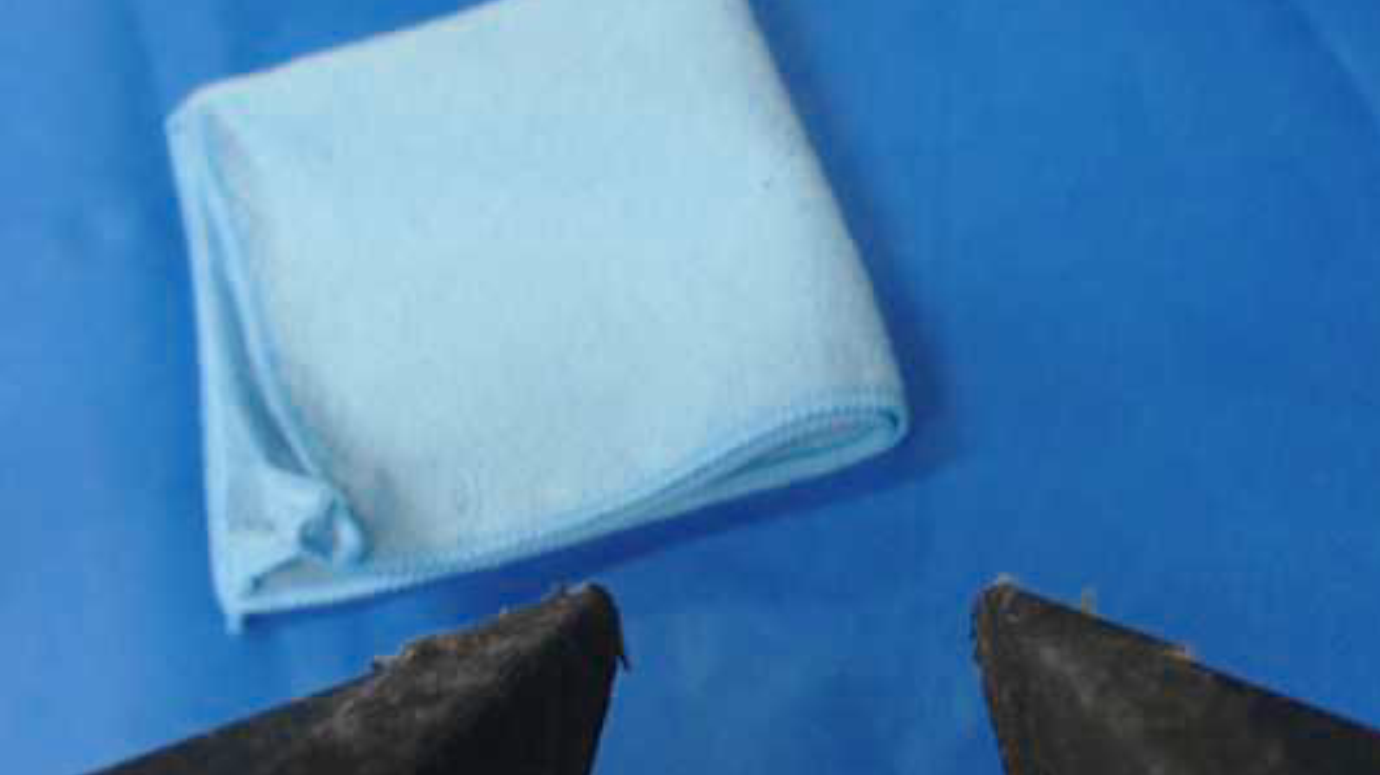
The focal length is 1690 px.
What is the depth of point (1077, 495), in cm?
34.7
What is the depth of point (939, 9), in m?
0.412
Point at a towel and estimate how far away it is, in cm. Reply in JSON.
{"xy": [521, 274], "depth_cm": 36.8}
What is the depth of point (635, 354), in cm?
35.6
